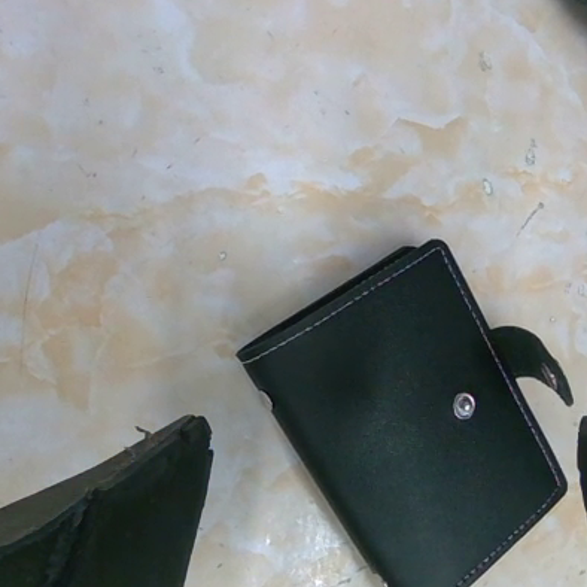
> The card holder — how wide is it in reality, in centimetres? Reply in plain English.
The breadth of the card holder is about 8.6 centimeters.
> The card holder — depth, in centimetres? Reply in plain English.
Looking through the camera, the card holder is about 20.0 centimeters away.
